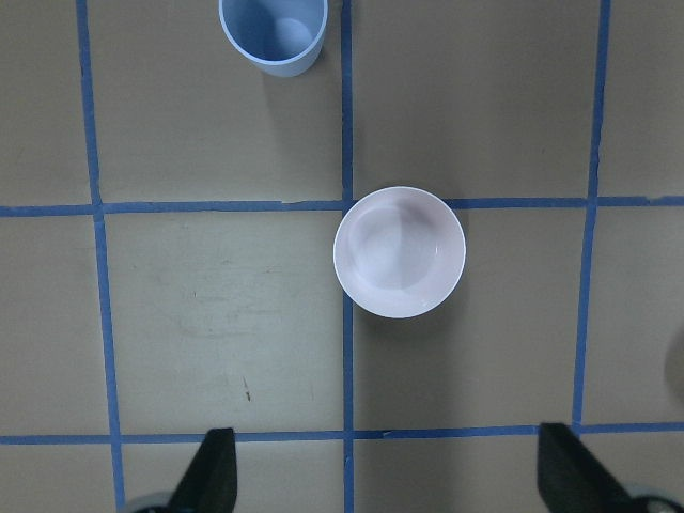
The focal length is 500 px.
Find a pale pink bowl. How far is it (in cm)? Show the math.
Location: (400, 251)
Endpoints: (383, 317), (415, 188)
Span in pixels = sqrt((415 - 383)^2 + (317 - 188)^2) = 133 px
Actual span: about 12.0 cm
Distance from the camera = focal length * actual span / span in pixels = 500 * 12.0 / 133 = 45.1 cm
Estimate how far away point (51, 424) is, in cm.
50.8
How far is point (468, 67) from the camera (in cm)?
45.6
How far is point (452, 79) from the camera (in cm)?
45.8
